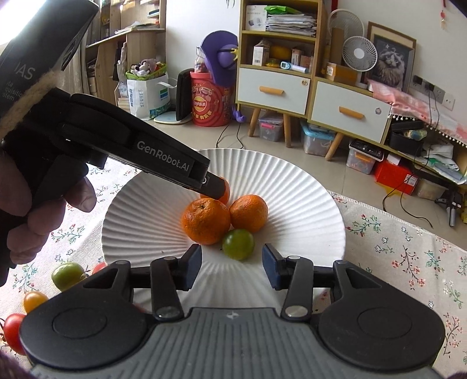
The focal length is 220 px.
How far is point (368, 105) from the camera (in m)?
0.753
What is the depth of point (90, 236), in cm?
19.9
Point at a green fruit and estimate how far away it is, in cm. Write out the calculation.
Pixel: (239, 241)
Edges: (222, 244), (254, 244)
Apparent size = 254 - 222 = 32 px
Actual size ~ 2.6 cm
Distance = focal length * actual size / apparent size = 220 * 2.6 / 32 = 17.9 cm
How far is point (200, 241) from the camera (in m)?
0.184
